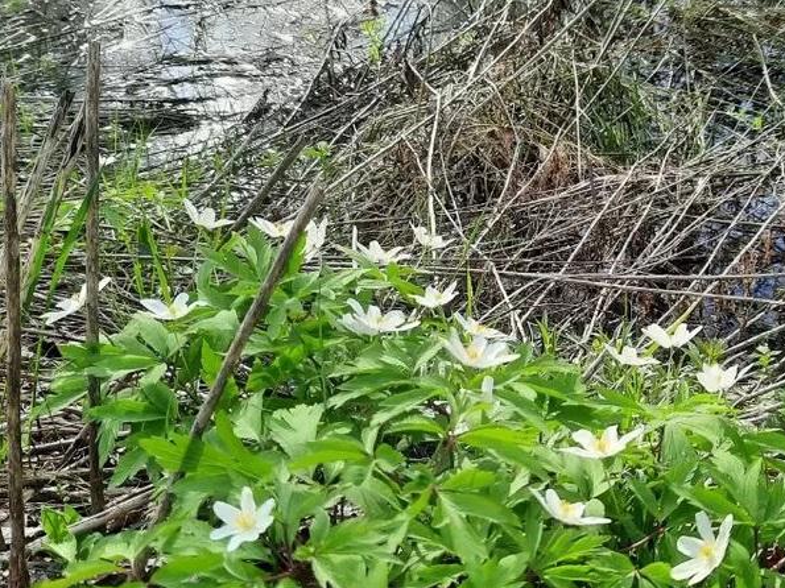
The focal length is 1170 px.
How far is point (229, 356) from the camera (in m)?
0.578
